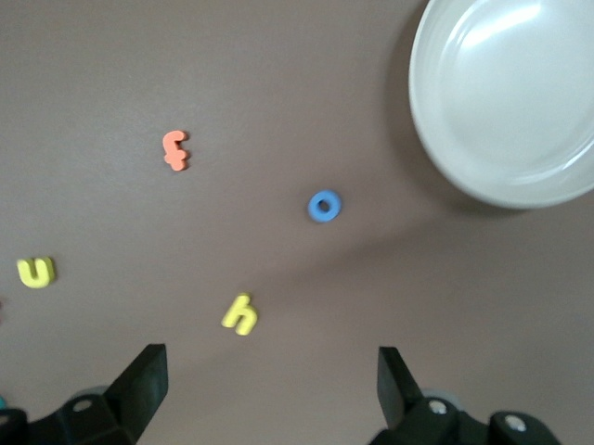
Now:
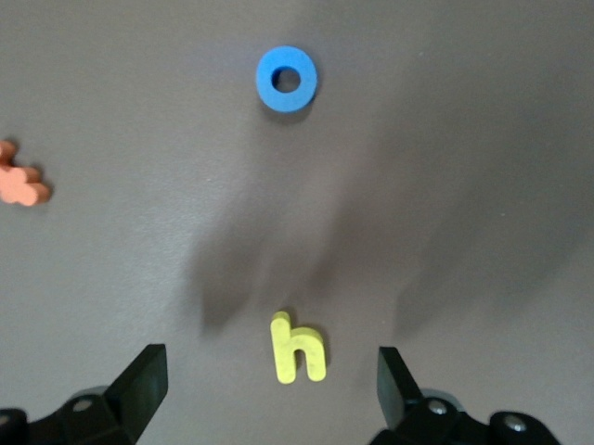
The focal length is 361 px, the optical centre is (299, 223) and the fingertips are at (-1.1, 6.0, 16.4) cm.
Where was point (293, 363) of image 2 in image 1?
[234, 320]
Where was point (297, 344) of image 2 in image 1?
[243, 312]
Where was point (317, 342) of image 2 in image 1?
[253, 317]
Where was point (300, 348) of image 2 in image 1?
[243, 315]
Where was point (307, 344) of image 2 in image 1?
[248, 315]
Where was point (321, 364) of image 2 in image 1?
[249, 327]
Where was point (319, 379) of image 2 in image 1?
[243, 334]
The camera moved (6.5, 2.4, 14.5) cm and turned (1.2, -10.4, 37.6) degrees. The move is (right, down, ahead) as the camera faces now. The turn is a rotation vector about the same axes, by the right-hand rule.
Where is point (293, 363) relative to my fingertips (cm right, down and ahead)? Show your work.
Match in image 1: (234, 320)
Lens distortion: small
Without the rotation = (234, 320) rotated by (-1.2, 10.4, -37.6) degrees = (371, 327)
Parallax in x = 371 − 293 = 78 px
Pixels from centre = 371 − 299 = 72 px
Depth = (focal length × move right − pixels from centre × move ahead) / parallax = (361 × 6.5 − 72 × 14.5) / 78 = (2346.5 − 1044) / 78 = 1302.5 / 78 = 16.7 cm
Right of the camera = (x − centre x) × depth / focal length = (293 − 299) × 16.7 / 361 = -0.3 cm
Down from the camera = (y − centre y) × depth / focal length = (363 − 223) × 16.7 / 361 = 6.5 cm
Offset = (right, down, depth) − fingertips = (-0.3, 6.5, 16.7) − (-1.1, 6.0, 16.4) = (0.8, 0.5, 0.3) cm
Between the fingers? yes
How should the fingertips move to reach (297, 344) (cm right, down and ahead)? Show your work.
Match in image 1: (243, 312)
Lens distortion: small
Without the rotation = (243, 312) rotated by (-1.2, 10.4, -37.6) degrees = (373, 315)
Parallax in x = 373 − 297 = 76 px
Pixels from centre = 373 − 299 = 74 px
Depth = (focal length × move right − pixels from centre × move ahead) / parallax = (361 × 6.5 − 74 × 14.5) / 76 = (2346.5 − 1073) / 76 = 1273.5 / 76 = 16.8 cm
Right of the camera = (x − centre x) × depth / focal length = (297 − 299) × 16.8 / 361 = -0.1 cm
Down from the camera = (y − centre y) × depth / focal length = (344 − 223) × 16.8 / 361 = 5.6 cm
Offset = (right, down, depth) − fingertips = (-0.1, 5.6, 16.8) − (-1.1, 6.0, 16.4) = (1.0, -0.4, 0.4) cm
Between the fingers? yes
